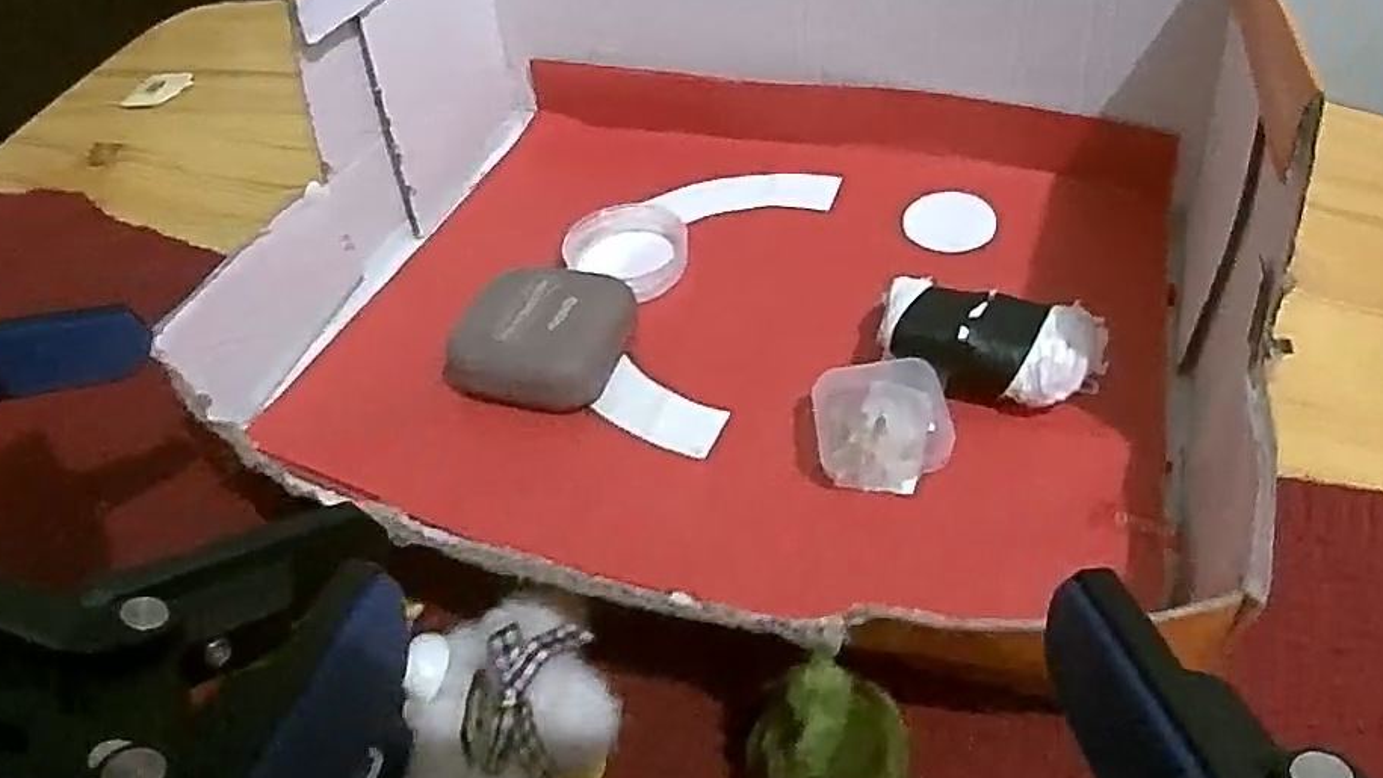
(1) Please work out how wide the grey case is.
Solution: 5.0 centimeters
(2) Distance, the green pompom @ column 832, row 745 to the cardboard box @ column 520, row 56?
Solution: 30.4 centimeters
